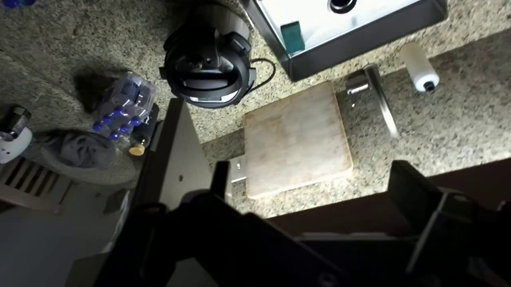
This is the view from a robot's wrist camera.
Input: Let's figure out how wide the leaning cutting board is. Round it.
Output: About 37 centimeters.
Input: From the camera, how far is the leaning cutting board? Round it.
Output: About 102 centimeters.
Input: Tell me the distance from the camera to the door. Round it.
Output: About 36 centimeters.
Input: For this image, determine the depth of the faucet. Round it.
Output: About 73 centimeters.
